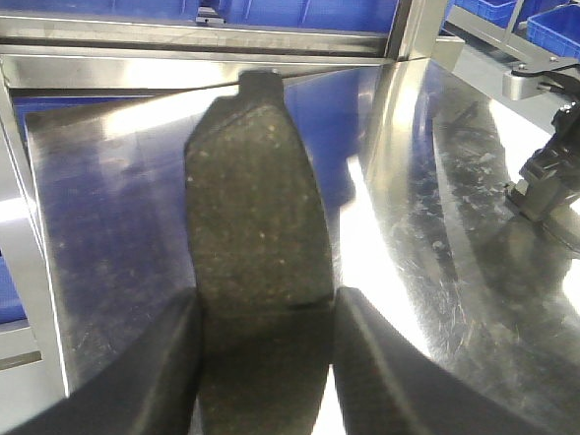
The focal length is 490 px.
Query: Point (404, 272) or point (574, 26): which one is farther away from the camera?
Result: The more distant is point (574, 26).
Query: Please determine how far apart point (404, 272) and the steel table seen at (439, 229) are.
Result: Looks like 75 mm.
Query: If you measured from the camera, would point (194, 355) or point (352, 218) be closer?
Result: Point (194, 355), by the look of it.
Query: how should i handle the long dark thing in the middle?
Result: hold it steady by its sides and lift it slowly so it doesn't slip or knock into anything.
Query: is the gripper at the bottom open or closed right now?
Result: it's partly open, with a finger on either side of the long dark object.
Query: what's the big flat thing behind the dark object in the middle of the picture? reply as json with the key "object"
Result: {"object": "shiny metal surface"}
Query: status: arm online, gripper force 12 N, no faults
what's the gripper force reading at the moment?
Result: the gripper force is 12 N.
